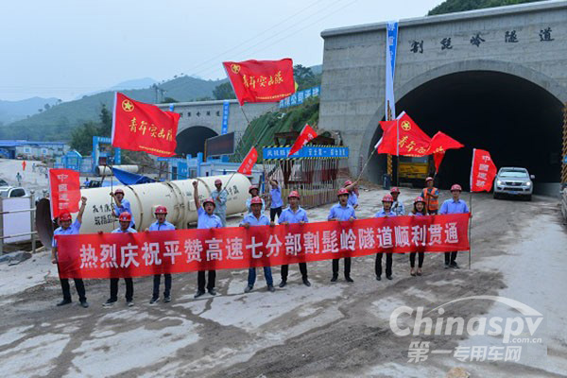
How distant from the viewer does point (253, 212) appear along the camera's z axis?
8.43 metres

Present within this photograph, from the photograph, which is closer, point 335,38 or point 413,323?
point 413,323

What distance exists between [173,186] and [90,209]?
328 centimetres

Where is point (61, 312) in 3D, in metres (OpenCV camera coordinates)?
(-3.99, 2.22, 7.59)

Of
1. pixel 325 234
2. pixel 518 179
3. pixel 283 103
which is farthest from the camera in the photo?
pixel 283 103

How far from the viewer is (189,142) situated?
69750 millimetres

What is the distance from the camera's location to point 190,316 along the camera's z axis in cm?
725

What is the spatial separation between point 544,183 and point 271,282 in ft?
102

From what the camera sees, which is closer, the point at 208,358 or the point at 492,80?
the point at 208,358

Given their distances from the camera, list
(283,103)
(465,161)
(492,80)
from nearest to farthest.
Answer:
(492,80)
(465,161)
(283,103)

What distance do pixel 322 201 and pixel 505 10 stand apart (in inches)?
597

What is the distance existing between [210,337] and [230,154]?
40.7 m

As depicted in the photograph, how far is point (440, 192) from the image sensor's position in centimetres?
2683

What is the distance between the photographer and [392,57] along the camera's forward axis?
26.8 meters

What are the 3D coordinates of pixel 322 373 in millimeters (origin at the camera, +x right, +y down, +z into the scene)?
(489, 2304, 5258)

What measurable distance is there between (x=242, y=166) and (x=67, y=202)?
227 inches

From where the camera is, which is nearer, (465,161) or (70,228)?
(70,228)

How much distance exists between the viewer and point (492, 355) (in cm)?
572

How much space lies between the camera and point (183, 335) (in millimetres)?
6461

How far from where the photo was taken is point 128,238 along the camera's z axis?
25.8 ft

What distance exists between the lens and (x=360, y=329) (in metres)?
6.61

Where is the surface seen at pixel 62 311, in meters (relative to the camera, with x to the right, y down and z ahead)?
(-4.00, 2.22, 7.64)

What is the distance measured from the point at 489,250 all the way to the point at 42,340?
1079 centimetres
